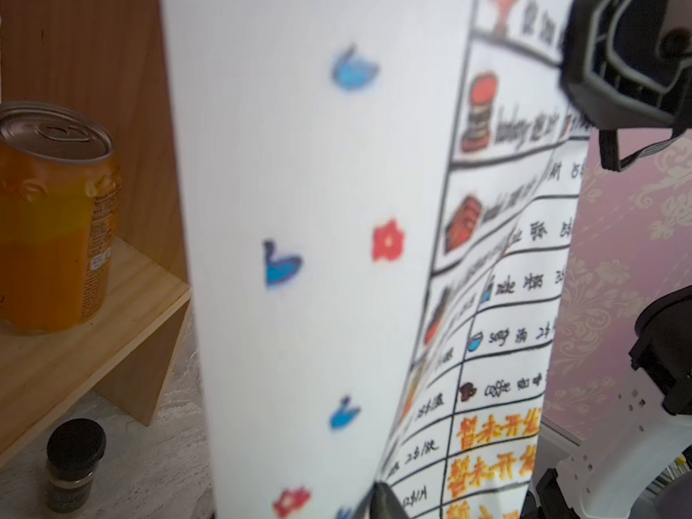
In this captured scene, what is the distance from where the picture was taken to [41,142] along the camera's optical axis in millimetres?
174

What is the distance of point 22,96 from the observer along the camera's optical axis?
0.916 feet

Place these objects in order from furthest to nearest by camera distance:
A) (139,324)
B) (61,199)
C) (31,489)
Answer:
(31,489), (139,324), (61,199)

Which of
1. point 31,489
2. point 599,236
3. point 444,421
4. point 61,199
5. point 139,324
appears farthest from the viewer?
point 599,236

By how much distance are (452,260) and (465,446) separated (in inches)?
4.56

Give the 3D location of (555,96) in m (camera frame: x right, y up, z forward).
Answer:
(0.046, 0.034, 0.093)

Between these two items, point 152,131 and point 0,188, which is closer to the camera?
point 0,188

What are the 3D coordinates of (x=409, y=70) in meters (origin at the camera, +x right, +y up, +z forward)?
(0.007, 0.021, 0.049)

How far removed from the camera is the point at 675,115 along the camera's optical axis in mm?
142

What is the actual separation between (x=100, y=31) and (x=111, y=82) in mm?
28

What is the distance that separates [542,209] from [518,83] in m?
0.087

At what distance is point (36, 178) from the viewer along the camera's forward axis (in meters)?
0.166

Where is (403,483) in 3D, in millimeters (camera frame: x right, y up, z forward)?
(21, -81, 145)

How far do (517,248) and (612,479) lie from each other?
1.407 ft

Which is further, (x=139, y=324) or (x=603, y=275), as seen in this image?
(x=603, y=275)

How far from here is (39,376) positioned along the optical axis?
7.90 inches

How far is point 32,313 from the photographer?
0.203 m

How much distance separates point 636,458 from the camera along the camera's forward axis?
0.410 metres

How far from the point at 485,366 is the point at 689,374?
300mm

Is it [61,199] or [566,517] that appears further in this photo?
[566,517]

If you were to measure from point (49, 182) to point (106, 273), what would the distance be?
0.078 metres

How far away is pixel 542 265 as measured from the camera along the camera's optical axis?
154 mm

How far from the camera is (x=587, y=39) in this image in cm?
8.8
